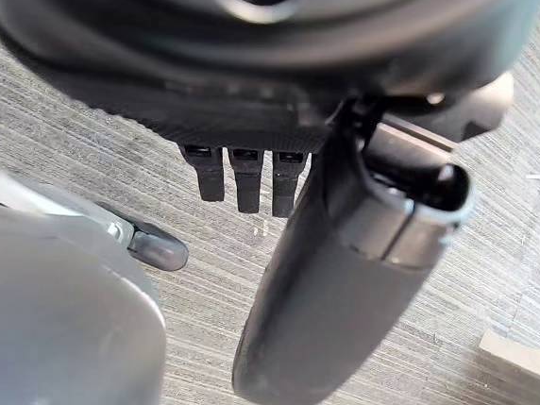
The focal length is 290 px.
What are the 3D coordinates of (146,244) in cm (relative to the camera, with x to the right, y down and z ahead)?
(-22.3, 7.9, 54.1)

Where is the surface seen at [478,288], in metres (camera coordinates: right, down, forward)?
(0.598, 0.246, 0.770)

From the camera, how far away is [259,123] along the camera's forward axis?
7.1cm

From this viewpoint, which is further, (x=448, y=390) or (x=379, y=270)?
(x=448, y=390)

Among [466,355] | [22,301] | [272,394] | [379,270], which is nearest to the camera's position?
[379,270]

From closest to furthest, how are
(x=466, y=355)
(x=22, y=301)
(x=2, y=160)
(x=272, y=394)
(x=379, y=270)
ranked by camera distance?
1. (x=379, y=270)
2. (x=272, y=394)
3. (x=22, y=301)
4. (x=2, y=160)
5. (x=466, y=355)

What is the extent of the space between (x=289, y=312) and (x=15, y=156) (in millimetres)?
664

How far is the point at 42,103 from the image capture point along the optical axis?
56.2 centimetres

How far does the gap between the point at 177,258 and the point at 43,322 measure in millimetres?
417

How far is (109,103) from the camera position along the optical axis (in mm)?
65

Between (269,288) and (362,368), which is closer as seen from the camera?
(269,288)

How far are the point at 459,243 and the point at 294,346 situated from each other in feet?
2.82

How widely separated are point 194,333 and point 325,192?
2.046ft

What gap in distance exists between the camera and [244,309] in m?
0.62

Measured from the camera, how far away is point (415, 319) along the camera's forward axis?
72.0 cm

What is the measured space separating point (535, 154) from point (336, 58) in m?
1.15

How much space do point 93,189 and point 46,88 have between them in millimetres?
197

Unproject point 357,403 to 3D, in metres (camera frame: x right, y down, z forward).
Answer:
(0.218, 0.504, 0.677)

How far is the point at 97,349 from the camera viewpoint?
169 millimetres

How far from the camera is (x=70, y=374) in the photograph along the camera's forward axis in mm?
146

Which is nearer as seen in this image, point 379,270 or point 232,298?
point 379,270

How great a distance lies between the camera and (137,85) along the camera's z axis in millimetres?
59

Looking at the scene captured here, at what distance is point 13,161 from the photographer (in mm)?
546
